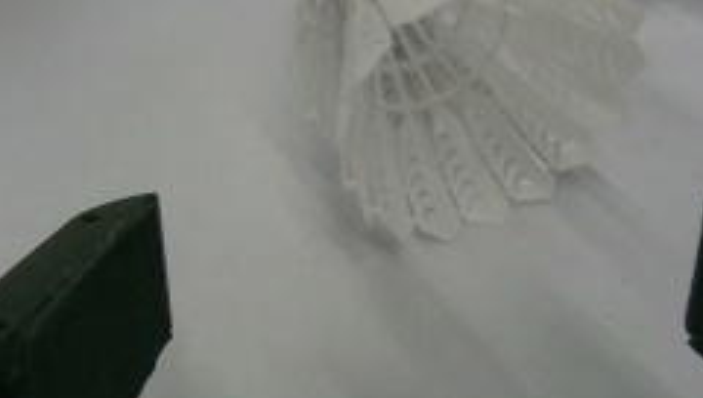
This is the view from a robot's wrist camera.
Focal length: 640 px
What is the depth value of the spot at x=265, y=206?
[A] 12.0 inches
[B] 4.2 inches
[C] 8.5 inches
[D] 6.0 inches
[D]

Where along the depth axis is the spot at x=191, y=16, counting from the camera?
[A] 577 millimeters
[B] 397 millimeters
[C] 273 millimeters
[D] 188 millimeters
[D]

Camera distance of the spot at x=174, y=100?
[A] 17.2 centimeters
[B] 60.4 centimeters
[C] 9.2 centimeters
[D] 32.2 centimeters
[A]

